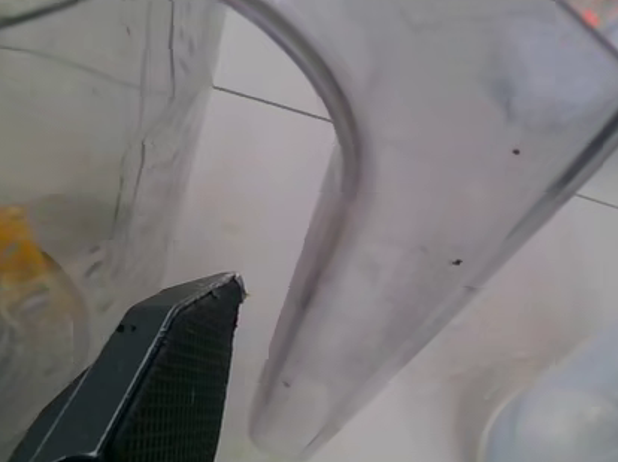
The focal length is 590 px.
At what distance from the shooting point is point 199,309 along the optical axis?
3.17 inches

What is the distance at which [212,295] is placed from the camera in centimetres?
8.7

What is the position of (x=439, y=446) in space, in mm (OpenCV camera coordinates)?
(47, 78, 205)

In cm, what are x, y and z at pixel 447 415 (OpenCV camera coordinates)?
(5.2, 6.9, 21.3)

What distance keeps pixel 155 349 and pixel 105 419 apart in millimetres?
11

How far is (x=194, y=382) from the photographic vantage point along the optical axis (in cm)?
7.7

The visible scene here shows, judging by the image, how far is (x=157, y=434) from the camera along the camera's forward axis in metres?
0.066

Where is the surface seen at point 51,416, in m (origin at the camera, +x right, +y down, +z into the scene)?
(-0.026, 0.019, 0.061)

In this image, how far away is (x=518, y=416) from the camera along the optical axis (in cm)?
21.9

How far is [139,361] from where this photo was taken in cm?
6.7

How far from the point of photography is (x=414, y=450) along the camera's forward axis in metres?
0.201

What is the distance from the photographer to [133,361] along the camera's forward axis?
67mm

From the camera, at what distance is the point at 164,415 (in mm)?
68
